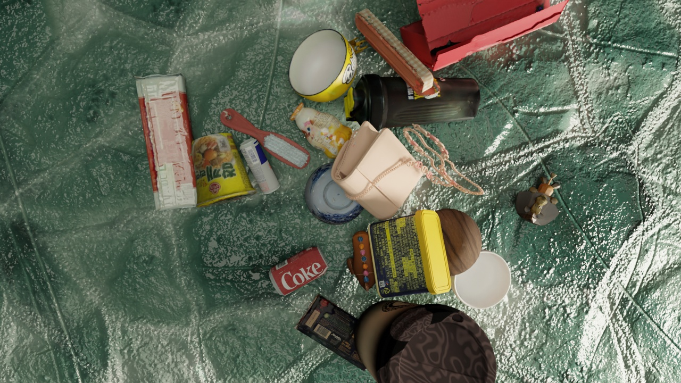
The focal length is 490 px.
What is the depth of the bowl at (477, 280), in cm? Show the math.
Opposite edges: (461, 301), (506, 262)
Physical span parallel to the image plane: about 10.7 cm
Apparent span = sqrt((506 - 461)^2 + (301 - 262)^2) = 60 px
Depth = focal length * physical span / apparent span = 490 * 10.7 / 60 = 87.4 cm
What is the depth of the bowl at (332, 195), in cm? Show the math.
Opposite edges: (314, 170), (349, 221)
Physical span parallel to the image plane: about 10.8 cm
Apparent span = sqrt((349 - 314)^2 + (221 - 170)^2) = 62 px
Depth = focal length * physical span / apparent span = 490 * 10.8 / 62 = 85.4 cm
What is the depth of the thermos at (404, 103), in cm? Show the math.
Opposite edges: (344, 101), (478, 107)
Physical span parallel to the image plane: about 22.6 cm
Apparent span = sqrt((478 - 344)^2 + (107 - 101)^2) = 134 px
Depth = focal length * physical span / apparent span = 490 * 22.6 / 134 = 82.6 cm
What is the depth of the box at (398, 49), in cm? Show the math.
Opposite edges: (356, 13), (435, 94)
Physical span parallel to the image plane: about 18.0 cm
Apparent span = sqrt((435 - 356)^2 + (94 - 13)^2) = 113 px
Depth = focal length * physical span / apparent span = 490 * 18.0 / 113 = 78.1 cm
